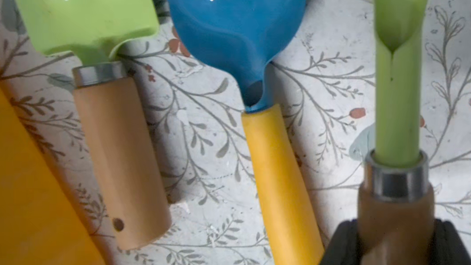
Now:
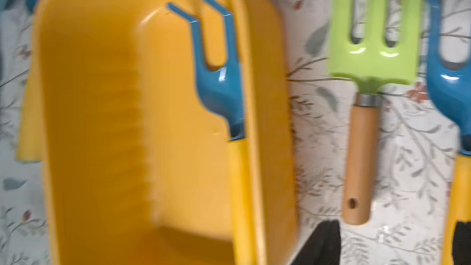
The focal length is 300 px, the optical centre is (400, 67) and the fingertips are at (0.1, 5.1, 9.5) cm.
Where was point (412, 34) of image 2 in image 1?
out of view
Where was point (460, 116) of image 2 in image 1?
[234, 58]
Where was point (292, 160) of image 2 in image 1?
[60, 182]
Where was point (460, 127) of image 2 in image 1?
[236, 74]
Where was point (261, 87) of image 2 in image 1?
out of view
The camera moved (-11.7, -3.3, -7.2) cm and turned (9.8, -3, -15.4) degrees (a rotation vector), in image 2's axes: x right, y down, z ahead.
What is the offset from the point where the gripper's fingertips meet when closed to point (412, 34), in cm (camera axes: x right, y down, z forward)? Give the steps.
Match in image 1: out of view, so can't triangulate
Depth ≈ 23.1 cm
Right of the camera = (x - centre x) · depth / focal length = (412 - 400) · 23.1 / 300 = 0.9 cm
Down from the camera = (y - centre y) · depth / focal length = (34 - 67) · 23.1 / 300 = -2.5 cm
From the fingertips = (right, down, depth) - fingertips = (0.9, -2.5, 23.1) - (0.1, 5.1, 9.5) = (0.8, -7.6, 13.6) cm
Is that point where the fingertips would close? no
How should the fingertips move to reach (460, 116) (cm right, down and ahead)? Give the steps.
Match in image 1: (234, 58)
Lens distortion: small
Without the rotation = (234, 58) rotated by (-9.8, 3, 15.4) degrees = (256, 68)
Shift in x = 256 - 460 = -204 px
Pixels from centre = 256 - 400 = -144 px
Depth = (focal length · move right - pixels from centre · move ahead) / shift = (300 · (-11.7) - (-144) · (-7.2)) / (-204) = (-3510 - 1036.8) / (-204) = -4546.8 / (-204) = 22.3 cm
Right of the camera ≈ 4.4 cm
Down from the camera ≈ 3.4 cm
From the fingertips = (right, down, depth) - fingertips = (4.4, 3.4, 22.3) - (0.1, 5.1, 9.5) = (4.3, -1.7, 12.8) cm
Is that point where the fingertips would close? no
